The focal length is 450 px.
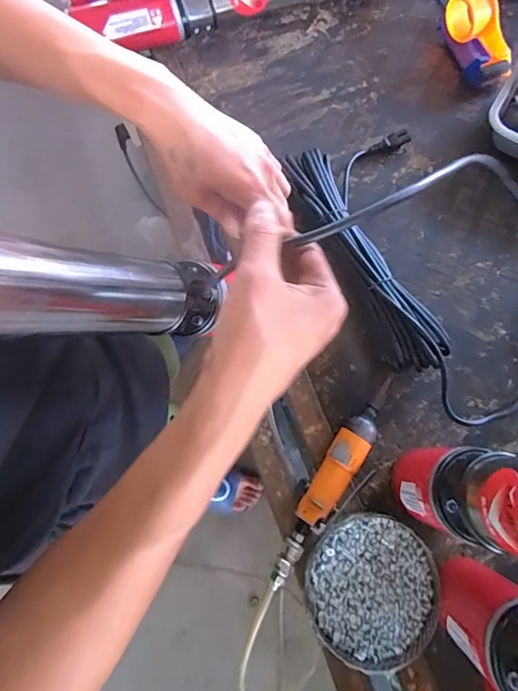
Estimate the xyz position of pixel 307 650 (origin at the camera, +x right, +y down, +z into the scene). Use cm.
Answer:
(12.7, 73.2, 120.3)

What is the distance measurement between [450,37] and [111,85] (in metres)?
0.67

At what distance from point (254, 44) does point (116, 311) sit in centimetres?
62.8

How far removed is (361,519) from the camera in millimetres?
530

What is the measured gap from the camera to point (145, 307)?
373mm

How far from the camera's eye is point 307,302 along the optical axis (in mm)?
268

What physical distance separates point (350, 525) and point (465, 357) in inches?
10.16

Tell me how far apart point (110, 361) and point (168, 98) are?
252 mm

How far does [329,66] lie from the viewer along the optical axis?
701 millimetres

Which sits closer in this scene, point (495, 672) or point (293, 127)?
point (495, 672)

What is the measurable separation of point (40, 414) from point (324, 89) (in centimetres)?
63.4

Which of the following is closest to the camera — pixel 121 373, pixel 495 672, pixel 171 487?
pixel 171 487

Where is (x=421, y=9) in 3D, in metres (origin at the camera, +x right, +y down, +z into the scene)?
(0.293, -0.607, 0.718)

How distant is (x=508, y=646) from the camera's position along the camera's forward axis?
0.36 m

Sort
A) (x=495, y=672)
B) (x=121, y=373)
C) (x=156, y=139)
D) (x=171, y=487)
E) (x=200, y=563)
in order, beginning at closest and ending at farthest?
(x=171, y=487), (x=156, y=139), (x=495, y=672), (x=121, y=373), (x=200, y=563)

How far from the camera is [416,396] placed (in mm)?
584

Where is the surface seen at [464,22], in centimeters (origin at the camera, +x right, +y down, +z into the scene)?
(34.1, -53.8, 65.7)

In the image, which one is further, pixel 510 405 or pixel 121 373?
pixel 510 405

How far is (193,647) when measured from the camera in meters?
1.43

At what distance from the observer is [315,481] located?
1.762 feet

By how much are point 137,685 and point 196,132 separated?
1.58 metres

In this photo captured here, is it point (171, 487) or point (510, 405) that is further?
point (510, 405)

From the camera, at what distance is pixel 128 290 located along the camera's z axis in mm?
345
